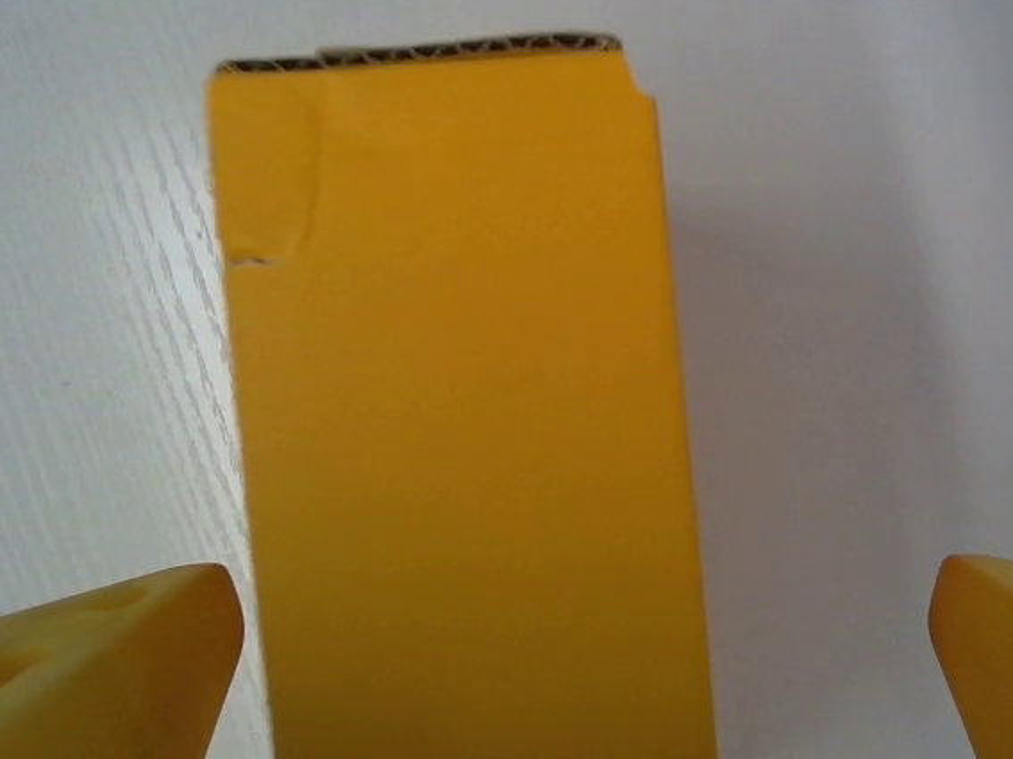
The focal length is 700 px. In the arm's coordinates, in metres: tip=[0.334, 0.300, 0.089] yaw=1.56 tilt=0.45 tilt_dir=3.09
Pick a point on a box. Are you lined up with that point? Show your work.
Box: at (456, 420)
Going straight down, the gripper lands at: (582, 593)
Gap right in the image ~ -0.011 m
Gap up in the image ~ 0.027 m
Image right, in the arm's axes = (cos(yaw), sin(yaw)) = (cos(1.56), sin(1.56)) = (0.011, 1.000)
Image up, in the arm's axes = (-sin(yaw), cos(yaw)) = (-1.000, 0.011)
Move = gap right * image right + gap up * image up = -0.011 * (0.011, 1.000) + 0.027 * (-1.000, 0.011) = (-0.027, -0.011) m
Goal = tip + move = (0.334, 0.300) + (-0.027, -0.011) = (0.307, 0.289) m
Length of the move = sqrt((-0.027)**2 + (-0.011)**2) = 0.029 m
Lined up (within 0.02 m)? 0.029 >= 0.02, so no
